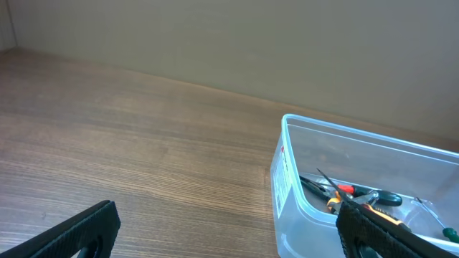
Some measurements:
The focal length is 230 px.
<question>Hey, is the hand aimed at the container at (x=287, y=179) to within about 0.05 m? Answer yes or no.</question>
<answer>No</answer>
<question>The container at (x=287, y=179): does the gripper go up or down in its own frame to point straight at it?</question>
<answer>Down</answer>
